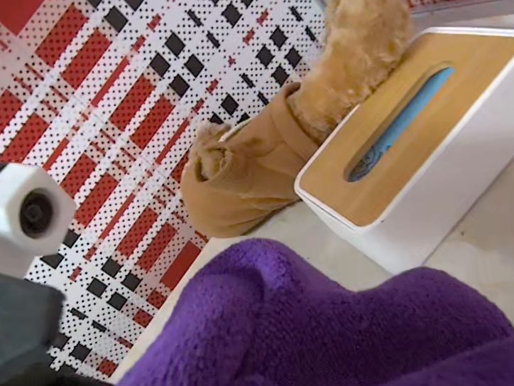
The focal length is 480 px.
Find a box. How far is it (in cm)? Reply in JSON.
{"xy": [419, 151], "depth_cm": 35.4}
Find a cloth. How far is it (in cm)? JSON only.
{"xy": [243, 168], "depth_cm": 46.2}
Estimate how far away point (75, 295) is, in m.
0.634
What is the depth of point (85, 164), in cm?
59.7
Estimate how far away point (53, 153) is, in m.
0.578
